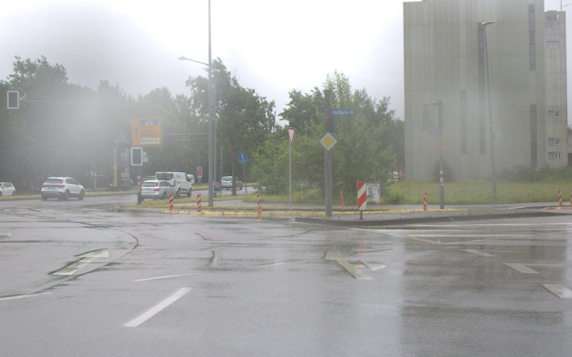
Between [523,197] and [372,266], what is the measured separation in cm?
2103

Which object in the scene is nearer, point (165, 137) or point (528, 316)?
point (528, 316)

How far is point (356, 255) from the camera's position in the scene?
28.2 m

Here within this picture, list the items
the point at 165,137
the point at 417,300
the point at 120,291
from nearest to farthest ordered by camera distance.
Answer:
1. the point at 120,291
2. the point at 417,300
3. the point at 165,137

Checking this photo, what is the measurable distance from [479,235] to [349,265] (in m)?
5.48

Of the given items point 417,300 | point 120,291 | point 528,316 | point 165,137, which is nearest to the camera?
point 528,316

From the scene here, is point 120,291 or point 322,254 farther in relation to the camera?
point 322,254

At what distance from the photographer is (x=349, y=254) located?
28163mm

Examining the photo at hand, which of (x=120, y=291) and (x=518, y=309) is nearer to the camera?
(x=518, y=309)

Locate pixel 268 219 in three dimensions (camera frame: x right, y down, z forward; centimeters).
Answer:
(-63, 144, 3754)

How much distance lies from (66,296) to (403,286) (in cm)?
1736

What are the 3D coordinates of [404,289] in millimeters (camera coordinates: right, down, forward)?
(3132, 2944, 27977)

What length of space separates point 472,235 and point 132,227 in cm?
3433

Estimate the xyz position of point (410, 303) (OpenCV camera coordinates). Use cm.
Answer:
(329, 329, 2784)

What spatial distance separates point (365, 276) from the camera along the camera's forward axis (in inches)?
1108

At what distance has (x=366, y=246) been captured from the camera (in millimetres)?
28078

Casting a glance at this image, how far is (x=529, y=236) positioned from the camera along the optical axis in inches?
927

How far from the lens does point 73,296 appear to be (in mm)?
11499

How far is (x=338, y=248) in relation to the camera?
2828 cm

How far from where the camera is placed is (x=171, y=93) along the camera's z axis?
55.6 metres

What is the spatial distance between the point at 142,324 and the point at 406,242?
19.2 meters

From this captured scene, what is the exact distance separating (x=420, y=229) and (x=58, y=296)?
58.5 feet

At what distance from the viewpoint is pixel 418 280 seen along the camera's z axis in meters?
28.0
